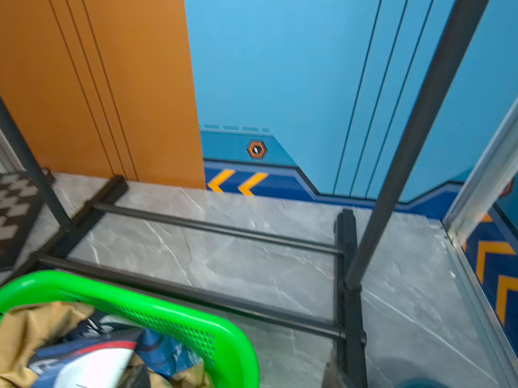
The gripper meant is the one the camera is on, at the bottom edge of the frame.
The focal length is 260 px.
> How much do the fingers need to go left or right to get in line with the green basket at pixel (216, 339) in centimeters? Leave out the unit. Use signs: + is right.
-2.6
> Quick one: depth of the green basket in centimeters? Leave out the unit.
32.9
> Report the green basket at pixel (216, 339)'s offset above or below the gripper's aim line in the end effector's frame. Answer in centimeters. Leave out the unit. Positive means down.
17.6
